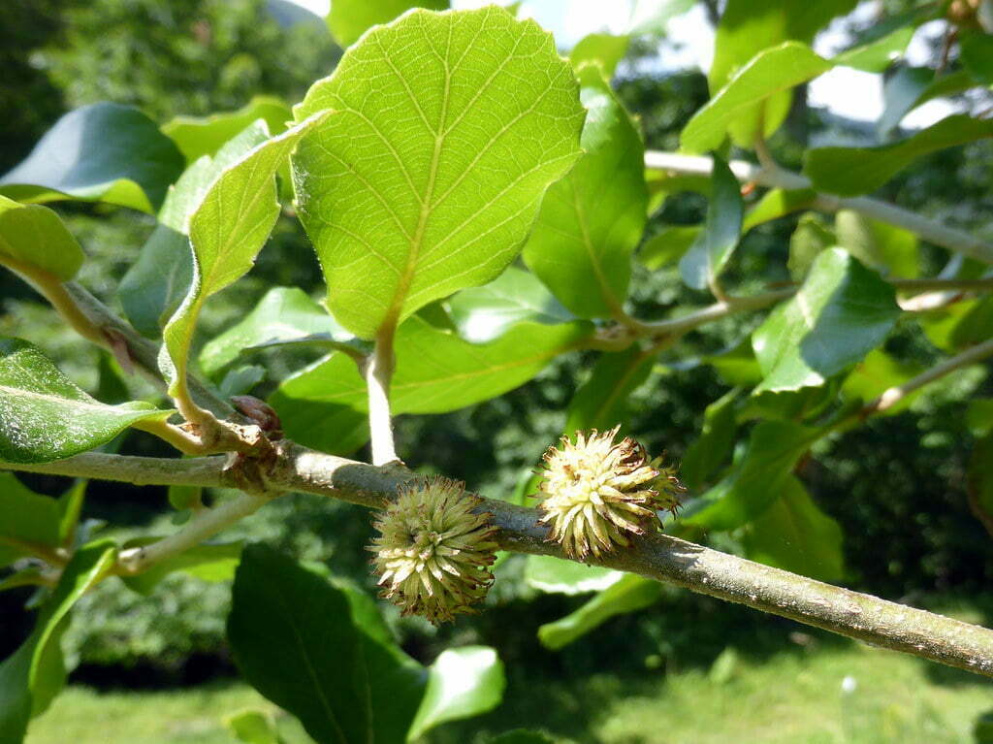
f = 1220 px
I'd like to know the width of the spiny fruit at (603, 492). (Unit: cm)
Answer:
2.0 centimeters.
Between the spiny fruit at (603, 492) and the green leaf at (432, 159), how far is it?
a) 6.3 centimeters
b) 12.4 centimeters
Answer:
a
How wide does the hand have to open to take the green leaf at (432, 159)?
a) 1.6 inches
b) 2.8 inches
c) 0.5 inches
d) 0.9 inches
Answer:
a
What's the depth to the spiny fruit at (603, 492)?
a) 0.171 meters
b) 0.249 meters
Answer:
a
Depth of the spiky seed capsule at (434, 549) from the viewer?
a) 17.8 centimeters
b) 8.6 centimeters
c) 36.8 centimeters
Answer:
a
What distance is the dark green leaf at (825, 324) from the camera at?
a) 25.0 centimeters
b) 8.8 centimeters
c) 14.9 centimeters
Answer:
a
